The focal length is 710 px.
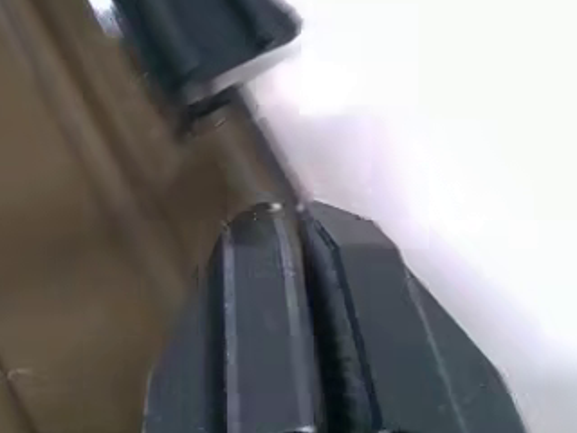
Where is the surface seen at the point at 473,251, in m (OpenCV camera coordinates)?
(0.034, 0.006, 0.139)

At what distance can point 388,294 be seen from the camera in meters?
0.074

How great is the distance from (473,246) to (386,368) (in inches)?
3.05

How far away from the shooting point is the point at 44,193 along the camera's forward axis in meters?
0.112

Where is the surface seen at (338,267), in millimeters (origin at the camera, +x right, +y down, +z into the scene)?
(5, 5, 76)

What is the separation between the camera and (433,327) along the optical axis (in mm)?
72

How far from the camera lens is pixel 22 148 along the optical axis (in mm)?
113

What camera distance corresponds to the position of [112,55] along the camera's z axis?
4.56 inches

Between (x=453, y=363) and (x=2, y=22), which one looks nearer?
(x=453, y=363)

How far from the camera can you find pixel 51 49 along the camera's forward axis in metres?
0.115

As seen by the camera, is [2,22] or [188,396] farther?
[2,22]

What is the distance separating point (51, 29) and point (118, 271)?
0.141 feet

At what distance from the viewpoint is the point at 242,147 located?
0.116 m

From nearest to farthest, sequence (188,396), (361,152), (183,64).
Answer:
1. (188,396)
2. (183,64)
3. (361,152)

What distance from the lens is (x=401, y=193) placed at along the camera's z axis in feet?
0.453

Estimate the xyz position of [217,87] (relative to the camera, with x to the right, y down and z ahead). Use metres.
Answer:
(-0.011, -0.020, 0.112)

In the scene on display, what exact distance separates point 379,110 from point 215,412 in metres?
0.091

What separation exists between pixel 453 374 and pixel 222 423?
0.022 metres

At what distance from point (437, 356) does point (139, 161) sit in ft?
0.207

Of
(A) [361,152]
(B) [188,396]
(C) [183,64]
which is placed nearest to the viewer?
(B) [188,396]

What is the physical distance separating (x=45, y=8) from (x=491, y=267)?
93 millimetres

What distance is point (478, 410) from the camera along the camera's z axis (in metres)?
0.066
